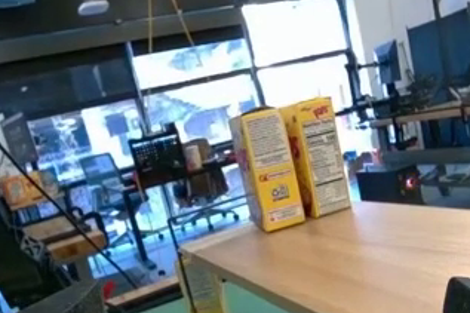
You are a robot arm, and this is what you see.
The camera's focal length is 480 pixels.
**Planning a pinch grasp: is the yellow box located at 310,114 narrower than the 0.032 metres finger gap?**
no

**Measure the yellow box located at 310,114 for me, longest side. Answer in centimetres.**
I'd say 12.0 centimetres.

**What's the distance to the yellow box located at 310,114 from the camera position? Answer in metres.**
0.502 metres from the camera.

